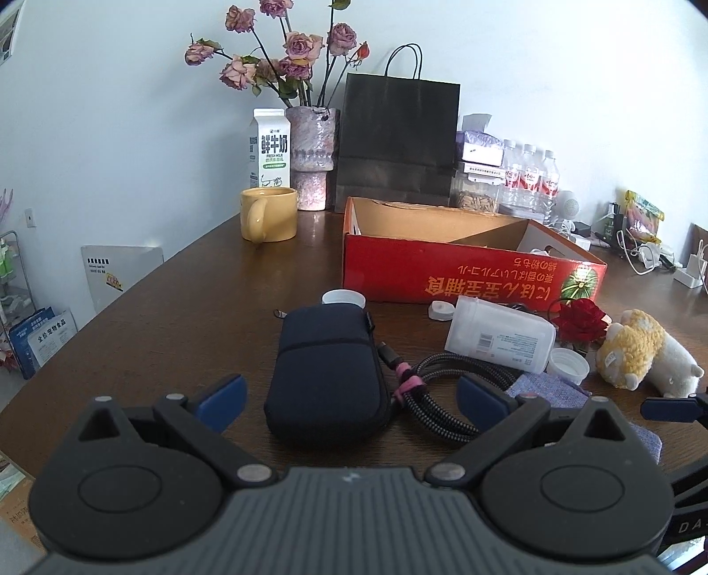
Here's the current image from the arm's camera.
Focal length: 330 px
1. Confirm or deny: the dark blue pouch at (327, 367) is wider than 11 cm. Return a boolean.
false
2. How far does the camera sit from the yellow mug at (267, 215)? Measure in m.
~0.486 m
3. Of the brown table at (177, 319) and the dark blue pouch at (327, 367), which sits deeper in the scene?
the brown table
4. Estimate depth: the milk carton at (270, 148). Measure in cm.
~62.0 cm
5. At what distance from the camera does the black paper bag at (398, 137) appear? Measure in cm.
~65.3 cm
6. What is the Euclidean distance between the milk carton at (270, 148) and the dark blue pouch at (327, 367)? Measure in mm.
~565 mm
